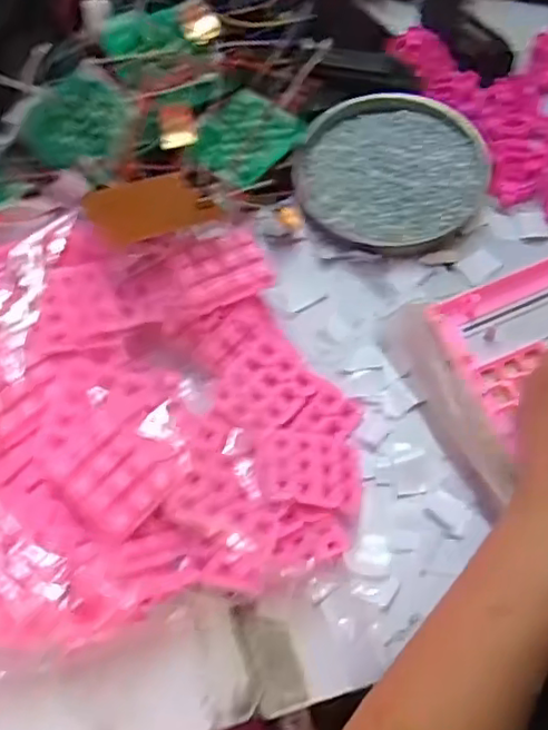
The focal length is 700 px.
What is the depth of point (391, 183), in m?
0.510
